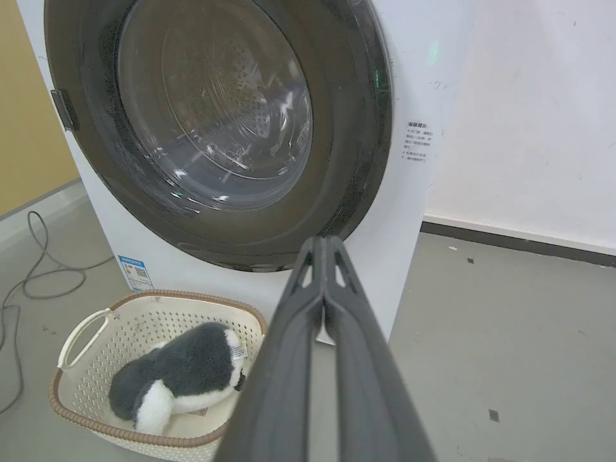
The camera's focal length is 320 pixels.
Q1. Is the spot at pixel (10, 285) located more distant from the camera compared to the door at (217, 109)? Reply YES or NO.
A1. YES.

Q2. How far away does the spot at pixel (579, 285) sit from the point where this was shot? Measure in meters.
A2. 0.841 meters.

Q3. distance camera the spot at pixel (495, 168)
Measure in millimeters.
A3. 842 millimeters.

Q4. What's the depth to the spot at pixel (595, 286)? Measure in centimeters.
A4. 83.7 centimeters.

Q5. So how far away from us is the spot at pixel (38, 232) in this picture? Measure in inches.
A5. 40.6 inches.

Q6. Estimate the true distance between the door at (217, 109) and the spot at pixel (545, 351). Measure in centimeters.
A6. 83.6 centimeters.

